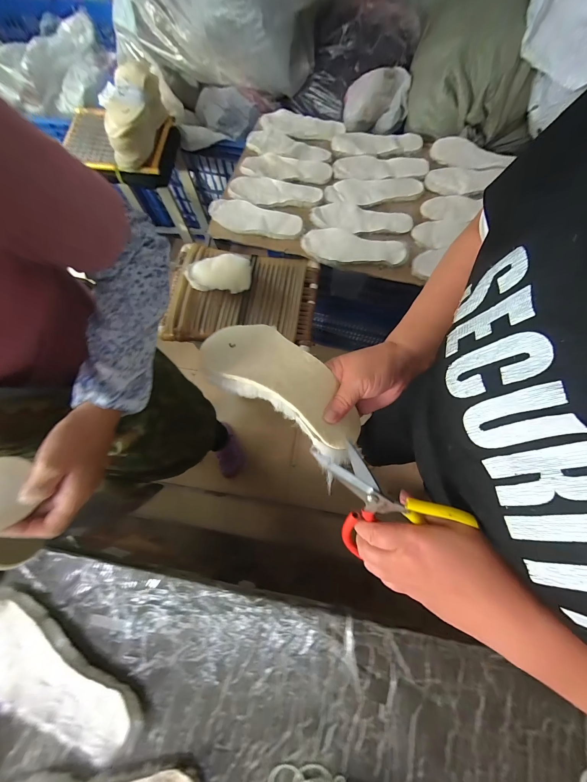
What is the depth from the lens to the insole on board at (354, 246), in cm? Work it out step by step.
Edges: (300, 245), (407, 248)
Real span across the line of sight ≈ 27.9 cm
Span in pixels = √((407 − 300)² + (248 − 245)²) = 107 px
Focal length ≈ 290 px
Depth = focal length × real span ÷ span in pixels = 290 × 27.9 ÷ 107 = 75.6 cm
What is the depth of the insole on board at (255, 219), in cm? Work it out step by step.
Edges: (208, 212), (303, 225)
Real span across the line of sight ≈ 25.6 cm
Span in pixels = √((303 − 208)² + (225 − 212)²) = 96 px
Depth = focal length × real span ÷ span in pixels = 290 × 25.6 ÷ 96 = 77.3 cm
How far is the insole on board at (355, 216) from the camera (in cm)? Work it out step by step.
Edges: (310, 211), (412, 228)
Real span across the line of sight ≈ 27.6 cm
Span in pixels = √((412 − 310)² + (228 − 211)²) = 103 px
Depth = focal length × real span ÷ span in pixels = 290 × 27.6 ÷ 103 = 77.7 cm
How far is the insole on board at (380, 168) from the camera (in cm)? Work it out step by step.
Edges: (332, 167), (429, 167)
Real span across the line of sight ≈ 27.6 cm
Span in pixels = 429 − 332 = 97 px
Depth = focal length × real span ÷ span in pixels = 290 × 27.6 ÷ 97 = 82.5 cm
